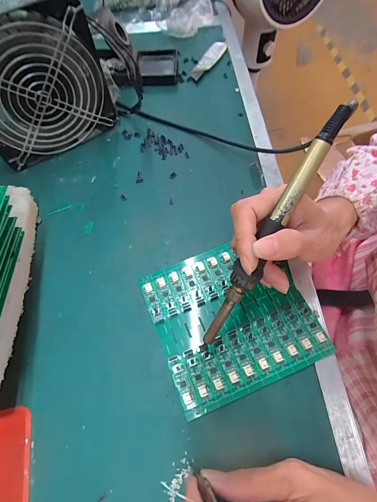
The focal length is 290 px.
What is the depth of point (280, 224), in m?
0.20
